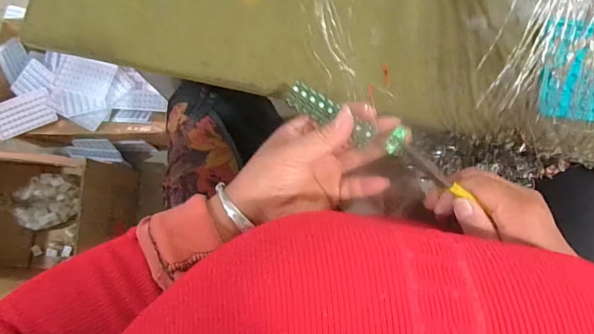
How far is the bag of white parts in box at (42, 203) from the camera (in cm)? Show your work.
Edges: (12, 203), (80, 203)
Real size ≈ 17.3 cm
Size in pixels = 80 − 12 = 68 px
Focal length ≈ 390 px
Depth = focal length × real size ÷ size in pixels = 390 × 17.3 ÷ 68 = 99.2 cm
